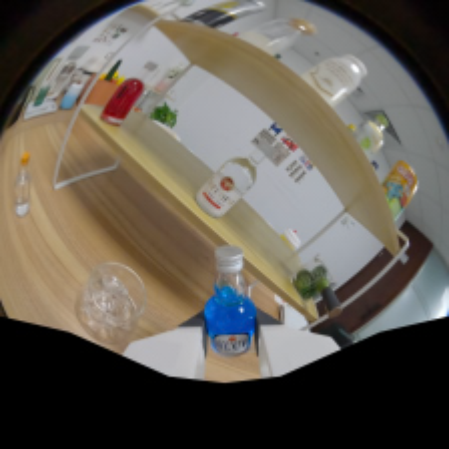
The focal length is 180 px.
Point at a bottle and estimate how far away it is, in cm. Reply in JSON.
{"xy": [235, 179], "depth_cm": 16.6}
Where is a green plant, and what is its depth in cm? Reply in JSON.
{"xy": [163, 115], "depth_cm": 109.8}
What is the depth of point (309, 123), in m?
0.165
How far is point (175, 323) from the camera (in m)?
0.233
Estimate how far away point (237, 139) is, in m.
1.782
